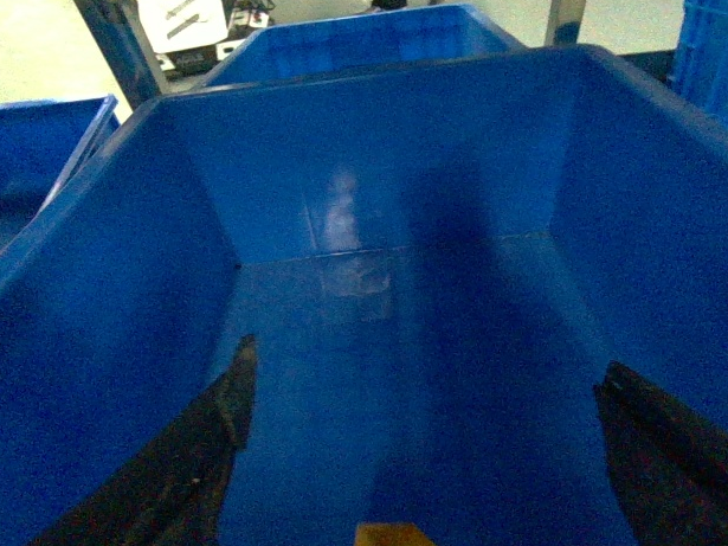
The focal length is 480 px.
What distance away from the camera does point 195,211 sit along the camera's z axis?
0.402 m

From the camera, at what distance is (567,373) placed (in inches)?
13.24

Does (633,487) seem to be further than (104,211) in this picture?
No

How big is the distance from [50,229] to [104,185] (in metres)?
0.055

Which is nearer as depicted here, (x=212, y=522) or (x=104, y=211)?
(x=212, y=522)

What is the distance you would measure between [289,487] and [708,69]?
0.787m

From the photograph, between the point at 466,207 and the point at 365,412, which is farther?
the point at 466,207

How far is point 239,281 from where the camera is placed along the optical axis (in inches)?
18.07

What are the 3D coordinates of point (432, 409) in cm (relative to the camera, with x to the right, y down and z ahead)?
(4.8, 9.5, 33.2)

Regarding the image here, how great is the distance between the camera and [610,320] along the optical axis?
34.5 cm

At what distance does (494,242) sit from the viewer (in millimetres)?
448

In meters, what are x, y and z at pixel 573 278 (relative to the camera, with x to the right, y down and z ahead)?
(0.178, 0.005, 0.401)

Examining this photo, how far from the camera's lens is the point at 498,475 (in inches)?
11.49

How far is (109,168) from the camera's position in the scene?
30.0 centimetres

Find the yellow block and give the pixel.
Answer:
(394,537)

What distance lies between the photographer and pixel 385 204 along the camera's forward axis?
1.427 feet

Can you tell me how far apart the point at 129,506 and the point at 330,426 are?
0.279 m

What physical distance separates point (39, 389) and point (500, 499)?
25.0cm
